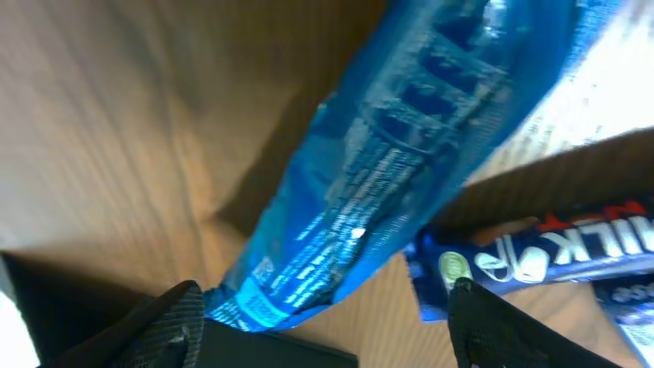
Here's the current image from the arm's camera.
If this scene were split into depth-ordered layers for compositing, would the layer for the blue packet @ (453, 72) sit below the layer for the blue wrapper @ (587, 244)? Format: JSON
=> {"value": "no"}
When rendering a z-buffer whose values increase with distance from the camera, which has the smaller value, the blue packet @ (453, 72) or the blue wrapper? Format: JSON
=> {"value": "the blue packet"}
To put a marker next to the blue wrapper on the side nearest the blue packet @ (453, 72), should it go on the right or left of the blue wrapper in the photo? Format: JSON
=> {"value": "left"}
Do you agree or disagree: the gripper isn't to the left of the blue wrapper in the wrist camera image. Format: JSON
=> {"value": "disagree"}
